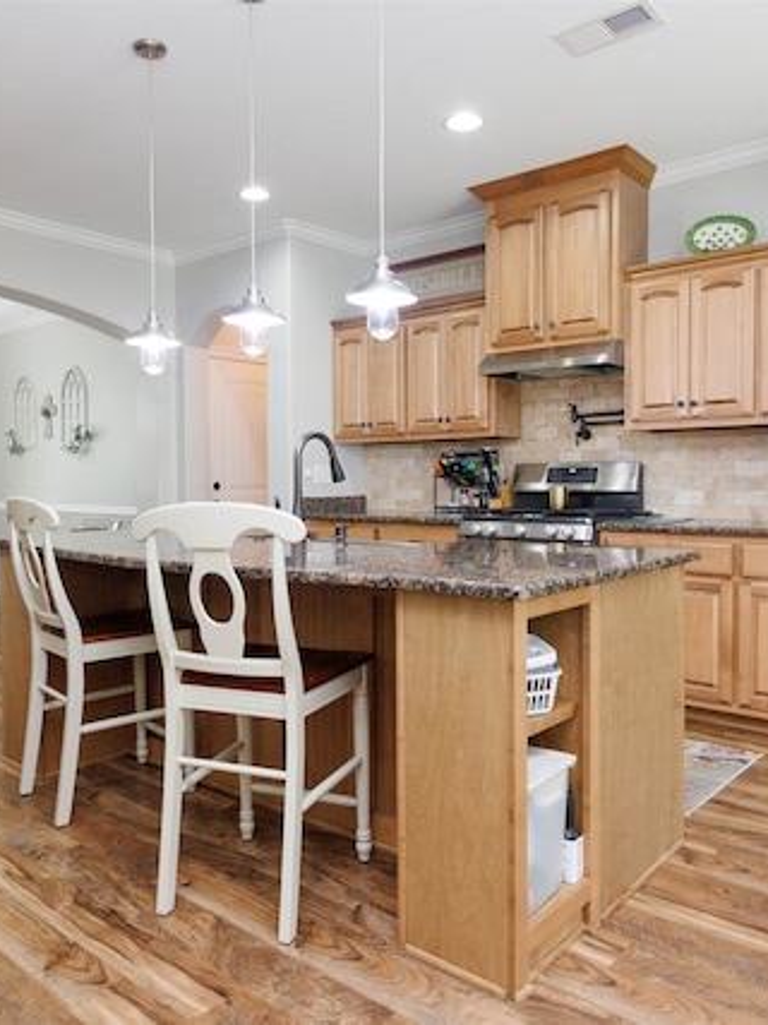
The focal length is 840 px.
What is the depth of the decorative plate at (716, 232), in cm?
394.9
